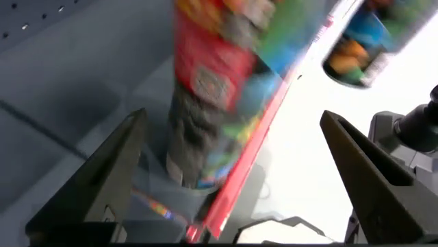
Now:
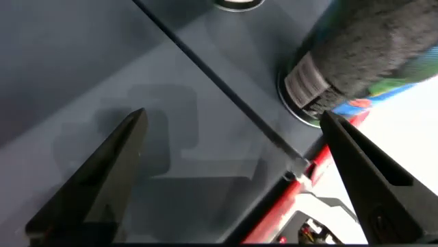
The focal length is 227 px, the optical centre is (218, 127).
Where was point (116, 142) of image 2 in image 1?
on the gripper
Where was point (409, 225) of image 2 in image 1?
on the gripper
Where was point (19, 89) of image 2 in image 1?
out of view
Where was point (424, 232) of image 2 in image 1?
on the gripper
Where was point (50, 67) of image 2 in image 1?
out of view
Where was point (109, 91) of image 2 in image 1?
[20, 209]
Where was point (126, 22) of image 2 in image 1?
[32, 142]
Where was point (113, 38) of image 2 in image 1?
[20, 159]
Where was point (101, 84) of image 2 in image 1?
[11, 205]
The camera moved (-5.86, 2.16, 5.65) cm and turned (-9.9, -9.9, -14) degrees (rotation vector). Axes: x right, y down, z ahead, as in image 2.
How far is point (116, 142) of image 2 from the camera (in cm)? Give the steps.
Match in image 1: it moves with the camera, so can't triangulate
Depth by eye ~ 9.5 cm
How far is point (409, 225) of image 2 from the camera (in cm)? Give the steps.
Match in image 1: it moves with the camera, so can't triangulate
Depth by eye ~ 6.9 cm
